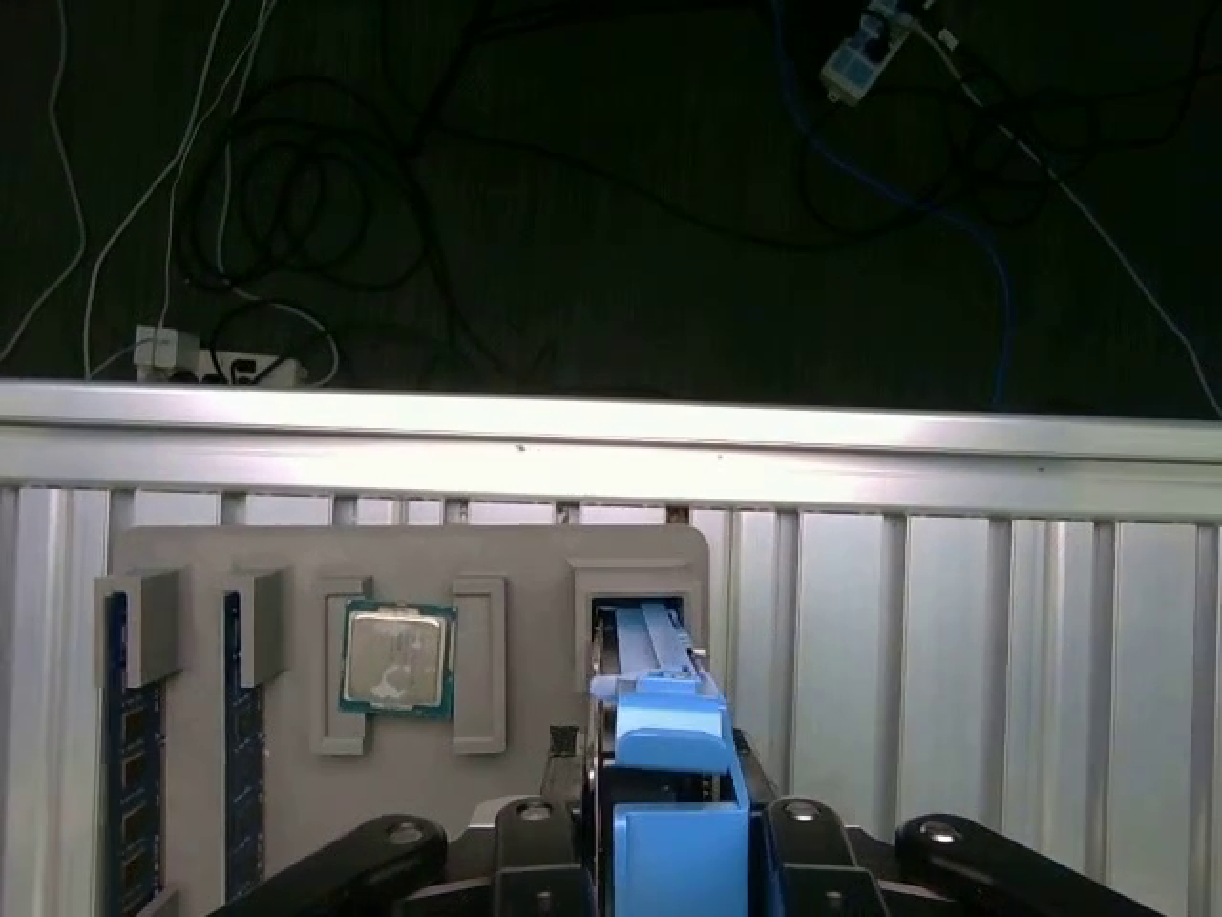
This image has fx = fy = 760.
Query: 0.052 m of clearance, enough for the processor chip? True or false?
Result: True
